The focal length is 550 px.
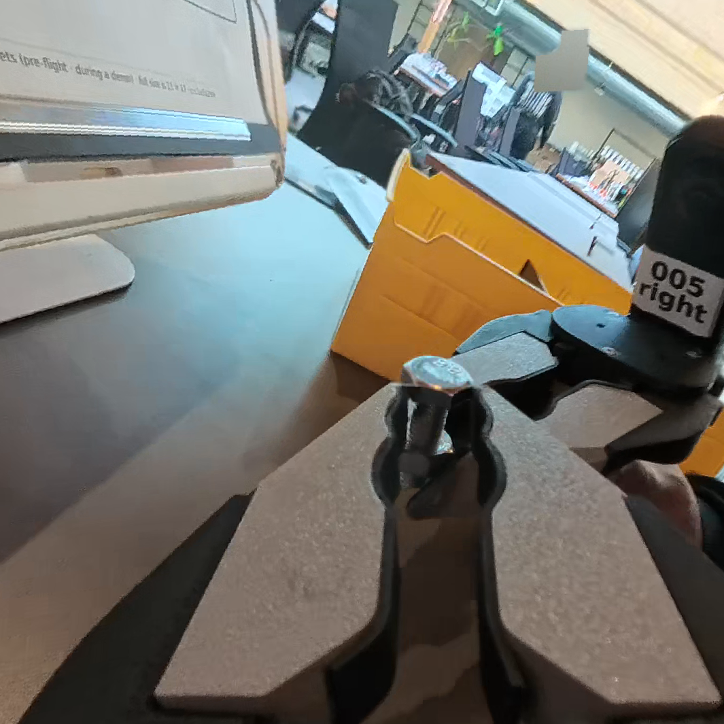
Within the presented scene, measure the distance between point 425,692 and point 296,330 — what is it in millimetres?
238

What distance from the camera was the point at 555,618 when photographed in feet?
0.21

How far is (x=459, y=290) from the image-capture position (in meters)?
0.32

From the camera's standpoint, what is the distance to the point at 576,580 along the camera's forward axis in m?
0.07

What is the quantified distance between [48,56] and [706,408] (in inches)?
9.23

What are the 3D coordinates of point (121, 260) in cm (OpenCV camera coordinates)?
(-12.5, -4.9, 33.2)

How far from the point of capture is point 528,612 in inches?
2.64

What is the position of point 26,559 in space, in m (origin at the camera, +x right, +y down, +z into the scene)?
(-0.096, 0.060, 0.171)

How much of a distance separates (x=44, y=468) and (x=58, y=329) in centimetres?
8.5

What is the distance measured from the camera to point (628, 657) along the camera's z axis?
5.9 centimetres

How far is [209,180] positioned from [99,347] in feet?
0.31

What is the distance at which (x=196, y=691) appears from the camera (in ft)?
0.21

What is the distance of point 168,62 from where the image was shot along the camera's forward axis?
0.23 m

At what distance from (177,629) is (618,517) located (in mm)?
67

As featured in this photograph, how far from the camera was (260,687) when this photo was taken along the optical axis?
6.2 cm

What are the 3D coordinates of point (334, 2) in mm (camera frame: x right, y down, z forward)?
(-123, -2535, 4491)

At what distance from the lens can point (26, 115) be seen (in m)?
0.17
